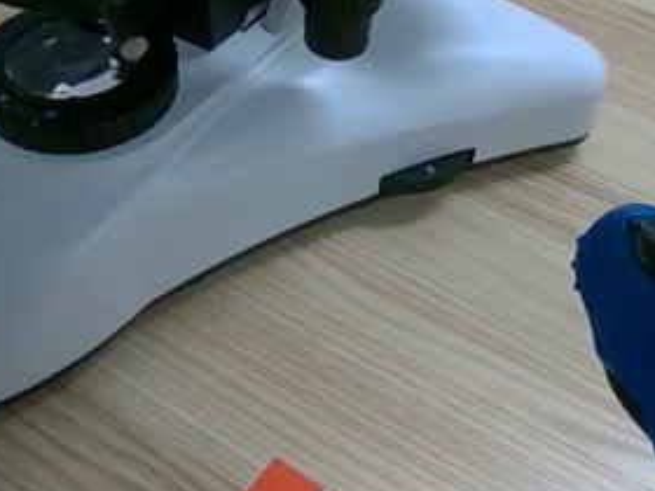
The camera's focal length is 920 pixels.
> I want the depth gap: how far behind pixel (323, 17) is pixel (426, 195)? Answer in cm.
~9.8 cm
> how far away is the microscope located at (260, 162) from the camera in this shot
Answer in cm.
~30.9 cm
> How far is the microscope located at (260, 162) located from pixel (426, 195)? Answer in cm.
~9.4 cm
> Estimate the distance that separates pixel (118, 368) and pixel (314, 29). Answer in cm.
~13.3 cm
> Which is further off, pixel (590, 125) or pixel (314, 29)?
pixel (590, 125)
